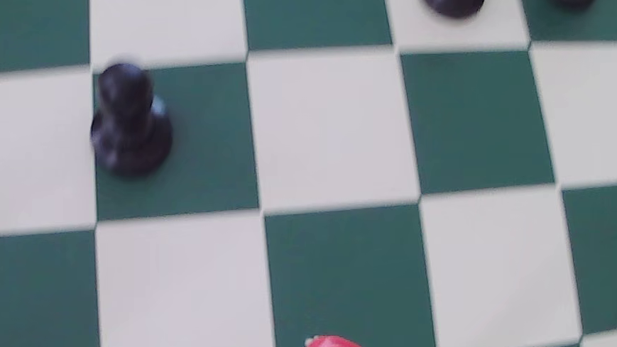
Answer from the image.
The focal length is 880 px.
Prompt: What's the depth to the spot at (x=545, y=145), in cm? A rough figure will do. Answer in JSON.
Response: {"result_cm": 21}

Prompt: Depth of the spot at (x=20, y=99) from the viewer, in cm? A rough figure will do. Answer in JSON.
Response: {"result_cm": 20}

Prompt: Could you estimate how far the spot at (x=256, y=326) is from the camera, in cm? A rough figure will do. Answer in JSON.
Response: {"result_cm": 19}

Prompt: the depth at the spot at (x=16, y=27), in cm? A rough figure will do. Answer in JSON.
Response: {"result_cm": 20}

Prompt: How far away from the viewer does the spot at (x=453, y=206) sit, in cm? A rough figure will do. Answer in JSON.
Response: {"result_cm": 20}

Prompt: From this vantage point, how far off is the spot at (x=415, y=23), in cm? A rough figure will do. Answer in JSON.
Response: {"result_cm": 22}

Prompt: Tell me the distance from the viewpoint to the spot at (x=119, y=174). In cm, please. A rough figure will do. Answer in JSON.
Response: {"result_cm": 19}

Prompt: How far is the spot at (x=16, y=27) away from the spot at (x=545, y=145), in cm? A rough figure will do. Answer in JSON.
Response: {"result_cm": 13}

